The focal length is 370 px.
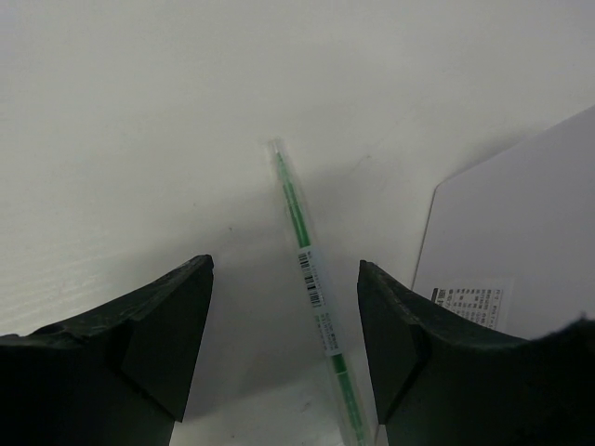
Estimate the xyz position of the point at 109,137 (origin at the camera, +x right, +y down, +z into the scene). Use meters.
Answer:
(-0.079, -0.038, 0.153)

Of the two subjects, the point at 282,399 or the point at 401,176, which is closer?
the point at 282,399

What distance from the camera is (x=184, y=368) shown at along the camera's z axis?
11.7cm

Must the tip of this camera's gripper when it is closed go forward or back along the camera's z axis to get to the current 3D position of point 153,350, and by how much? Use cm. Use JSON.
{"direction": "back", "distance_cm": 5.8}

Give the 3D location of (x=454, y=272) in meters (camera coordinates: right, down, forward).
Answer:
(0.064, 0.019, 0.149)

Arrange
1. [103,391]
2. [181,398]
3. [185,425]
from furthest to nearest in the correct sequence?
[185,425]
[181,398]
[103,391]

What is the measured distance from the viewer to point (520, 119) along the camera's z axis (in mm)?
219

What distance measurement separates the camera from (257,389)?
0.15 m

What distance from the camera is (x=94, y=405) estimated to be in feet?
0.22

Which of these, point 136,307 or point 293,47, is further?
point 293,47

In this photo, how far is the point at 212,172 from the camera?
162 mm

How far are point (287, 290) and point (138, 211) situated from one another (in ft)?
0.23

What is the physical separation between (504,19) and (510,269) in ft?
0.64

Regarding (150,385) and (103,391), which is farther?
(150,385)

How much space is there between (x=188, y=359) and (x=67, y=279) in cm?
6.0

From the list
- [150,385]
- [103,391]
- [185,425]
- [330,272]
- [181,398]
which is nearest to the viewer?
[103,391]

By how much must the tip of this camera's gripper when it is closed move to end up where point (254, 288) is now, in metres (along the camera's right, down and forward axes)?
(-0.013, 0.010, 0.008)

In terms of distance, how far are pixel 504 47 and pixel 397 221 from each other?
0.14 m

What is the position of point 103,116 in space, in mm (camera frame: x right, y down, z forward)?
(-82, -47, 154)

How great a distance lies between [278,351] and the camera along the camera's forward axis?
0.15 meters

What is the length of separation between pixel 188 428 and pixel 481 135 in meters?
0.21

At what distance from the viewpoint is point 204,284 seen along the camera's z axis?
13.8 cm

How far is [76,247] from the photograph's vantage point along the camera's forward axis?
0.14 metres

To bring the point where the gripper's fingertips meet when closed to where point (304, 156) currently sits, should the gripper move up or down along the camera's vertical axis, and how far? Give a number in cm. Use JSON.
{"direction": "up", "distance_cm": 5.0}

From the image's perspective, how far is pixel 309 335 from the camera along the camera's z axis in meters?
0.16

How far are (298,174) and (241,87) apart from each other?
5.0 cm

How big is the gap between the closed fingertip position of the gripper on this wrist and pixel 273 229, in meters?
0.02
